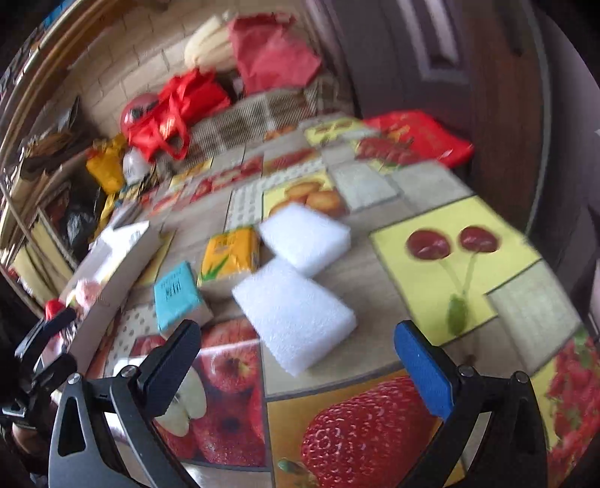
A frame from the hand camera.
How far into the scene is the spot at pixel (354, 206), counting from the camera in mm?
238 mm
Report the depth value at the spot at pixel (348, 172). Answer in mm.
295 mm
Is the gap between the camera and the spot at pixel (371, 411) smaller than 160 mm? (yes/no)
yes
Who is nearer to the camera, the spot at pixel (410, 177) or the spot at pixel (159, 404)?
the spot at pixel (159, 404)
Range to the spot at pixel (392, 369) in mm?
116 mm
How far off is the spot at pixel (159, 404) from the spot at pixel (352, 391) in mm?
102 mm
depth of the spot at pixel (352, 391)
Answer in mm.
115 mm
